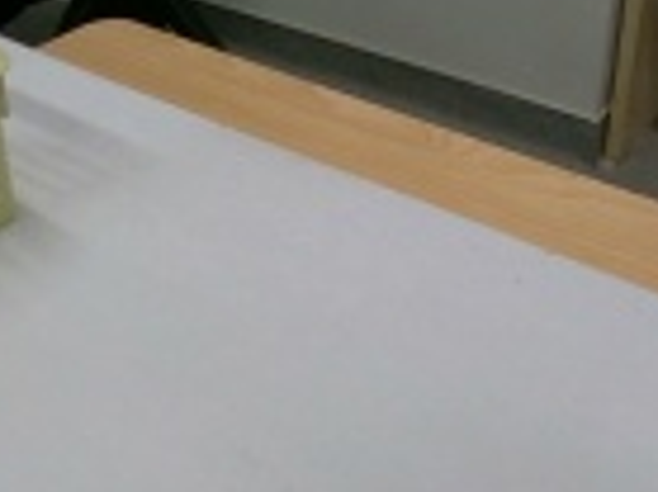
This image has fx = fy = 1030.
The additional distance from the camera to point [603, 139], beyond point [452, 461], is one thousand two hundred forty-three millimetres.
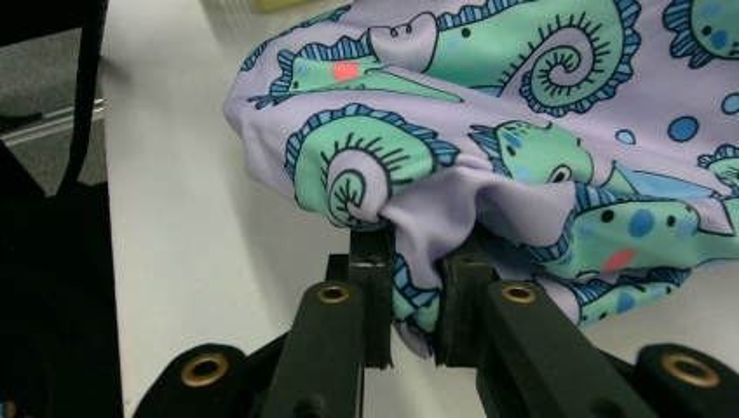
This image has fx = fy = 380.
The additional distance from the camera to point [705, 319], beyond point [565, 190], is sixty-five millimetres.
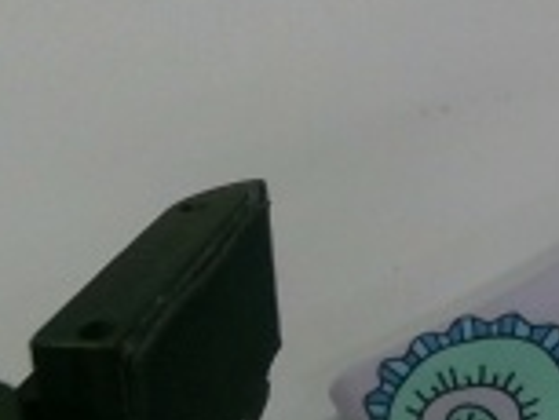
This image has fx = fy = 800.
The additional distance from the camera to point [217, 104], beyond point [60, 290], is thirty millimetres.
